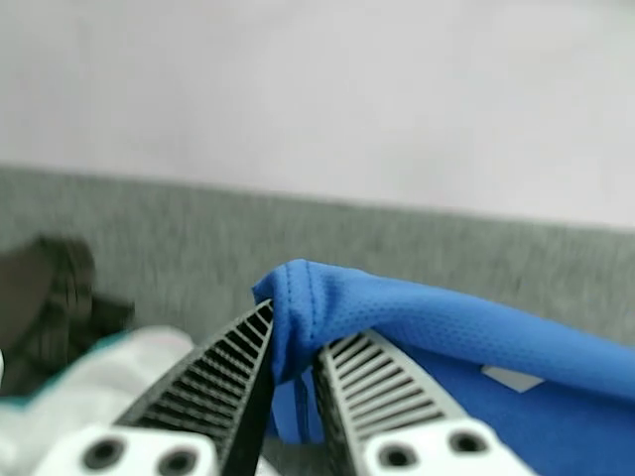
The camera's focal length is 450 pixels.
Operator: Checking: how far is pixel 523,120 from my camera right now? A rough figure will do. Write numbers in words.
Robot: Three hundred ninety-five millimetres
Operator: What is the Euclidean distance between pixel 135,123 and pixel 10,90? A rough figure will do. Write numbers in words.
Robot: One hundred thirty-three millimetres
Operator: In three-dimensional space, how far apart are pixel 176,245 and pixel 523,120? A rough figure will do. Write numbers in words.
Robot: Three hundred twenty-nine millimetres
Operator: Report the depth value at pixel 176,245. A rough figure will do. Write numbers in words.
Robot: Four hundred ten millimetres
